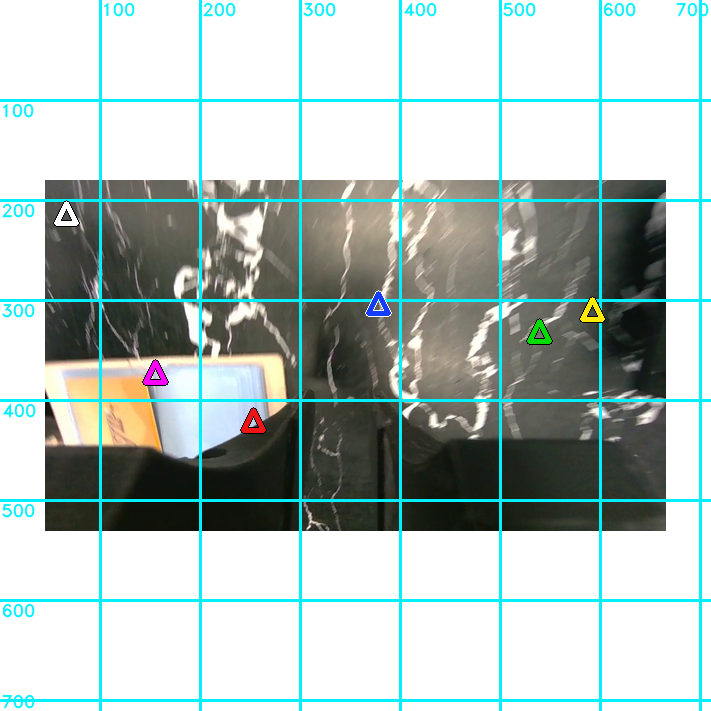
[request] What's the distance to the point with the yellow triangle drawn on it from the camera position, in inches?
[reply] Roughly 7.7 inches.
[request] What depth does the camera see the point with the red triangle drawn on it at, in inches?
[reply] Roughly 8.5 inches.
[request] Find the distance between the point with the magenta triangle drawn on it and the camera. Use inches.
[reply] Roughly 8.2 inches.
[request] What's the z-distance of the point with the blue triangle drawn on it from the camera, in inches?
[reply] Roughly 7.8 inches.
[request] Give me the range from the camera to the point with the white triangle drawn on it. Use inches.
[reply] Roughly 7.3 inches.
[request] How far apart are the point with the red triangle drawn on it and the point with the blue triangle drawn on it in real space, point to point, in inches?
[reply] Roughly 4.5 inches.
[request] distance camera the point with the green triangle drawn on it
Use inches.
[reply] Roughly 7.9 inches.
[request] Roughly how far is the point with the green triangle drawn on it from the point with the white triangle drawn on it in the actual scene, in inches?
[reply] Roughly 11.7 inches.
